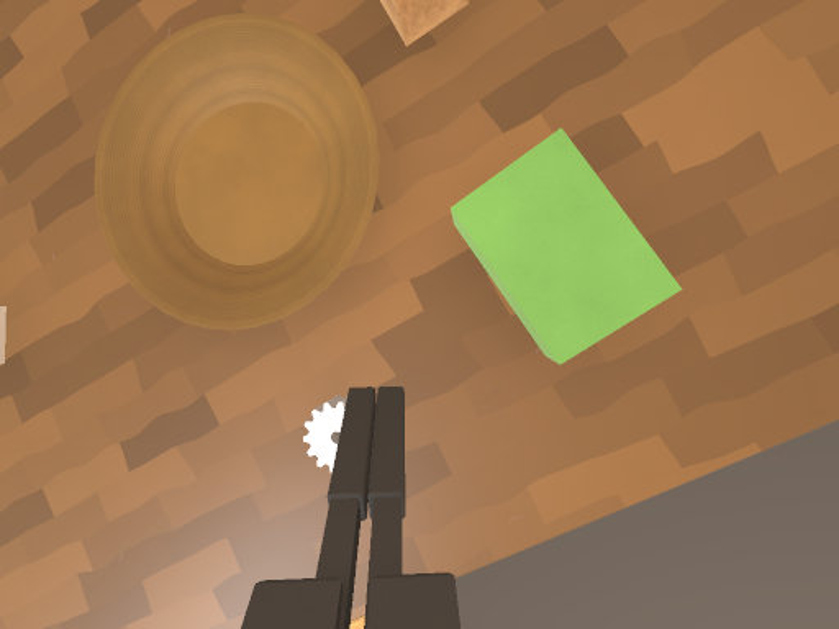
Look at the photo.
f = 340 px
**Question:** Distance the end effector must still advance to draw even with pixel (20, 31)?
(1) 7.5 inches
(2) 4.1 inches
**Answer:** (1) 7.5 inches

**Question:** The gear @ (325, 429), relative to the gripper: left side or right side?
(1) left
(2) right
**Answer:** (1) left

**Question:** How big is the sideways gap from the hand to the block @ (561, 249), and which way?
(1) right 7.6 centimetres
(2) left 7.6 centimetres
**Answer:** (1) right 7.6 centimetres

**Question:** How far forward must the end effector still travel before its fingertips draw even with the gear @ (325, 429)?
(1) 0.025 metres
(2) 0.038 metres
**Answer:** (1) 0.025 metres

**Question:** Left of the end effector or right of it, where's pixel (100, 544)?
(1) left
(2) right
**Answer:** (1) left

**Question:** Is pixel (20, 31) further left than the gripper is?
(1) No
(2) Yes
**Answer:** (2) Yes

